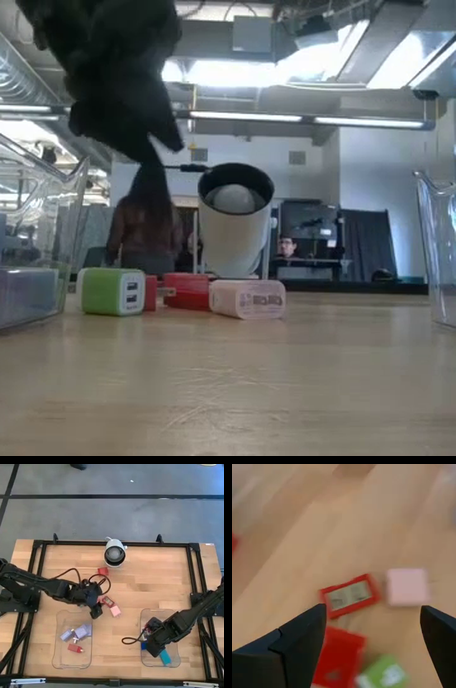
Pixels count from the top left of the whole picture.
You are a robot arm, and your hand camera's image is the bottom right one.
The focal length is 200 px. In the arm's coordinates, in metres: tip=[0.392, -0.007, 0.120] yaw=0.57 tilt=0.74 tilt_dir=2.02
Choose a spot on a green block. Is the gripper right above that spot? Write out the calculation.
Green block: at (382, 672)
Spot straight below the gripper: (353, 634)
Error right in the picture ~ 0.026 m
Error up in the picture ~ -0.035 m
Picture right, in the arm's axes = (cos(yaw), sin(yaw)) = (cos(0.57), sin(0.57)) = (0.842, 0.540)
Picture up, in the arm's axes = (-sin(yaw), cos(yaw)) = (-0.540, 0.842)
Move = error right * picture right + error up * picture up = 0.026 * (0.842, 0.540) + (-0.035) * (-0.540, 0.842) = (0.041, -0.015) m
New position = tip + move = (0.392, -0.007) + (0.041, -0.015) = (0.433, -0.022) m
Length of the move = sqrt(0.041**2 + (-0.015)**2) = 0.044 m
Lined up (within 0.02 m)? 0.044 >= 0.02, so no
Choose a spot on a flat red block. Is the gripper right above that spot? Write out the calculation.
Flat red block: at (350, 595)
Spot straight below the gripper: (353, 634)
Error right in the picture ~ -0.002 m
Error up in the picture ~ 0.044 m
Picture right, in the arm's axes = (cos(yaw), sin(yaw)) = (cos(0.57), sin(0.57)) = (0.842, 0.540)
Picture up, in the arm's axes = (-sin(yaw), cos(yaw)) = (-0.540, 0.842)
Move = error right * picture right + error up * picture up = -0.002 * (0.842, 0.540) + 0.044 * (-0.540, 0.842) = (-0.025, 0.036) m
New position = tip + move = (0.392, -0.007) + (-0.025, 0.036) = (0.367, 0.029) m
Length of the move = sqrt((-0.025)**2 + 0.036**2) = 0.044 m
Lined up (within 0.02 m)? 0.044 >= 0.02, so no
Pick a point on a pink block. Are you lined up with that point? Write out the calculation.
Pink block: at (407, 586)
Spot straight below the gripper: (353, 634)
Error right in the picture ~ 0.060 m
Error up in the picture ~ 0.052 m
Picture right, in the arm's axes = (cos(yaw), sin(yaw)) = (cos(0.57), sin(0.57)) = (0.842, 0.540)
Picture up, in the arm's axes = (-sin(yaw), cos(yaw)) = (-0.540, 0.842)
Move = error right * picture right + error up * picture up = 0.060 * (0.842, 0.540) + 0.052 * (-0.540, 0.842) = (0.022, 0.076) m
New position = tip + move = (0.392, -0.007) + (0.022, 0.076) = (0.414, 0.069) m
Length of the move = sqrt(0.022**2 + 0.076**2) = 0.079 m
Lined up (within 0.02 m)? 0.079 >= 0.02, so no
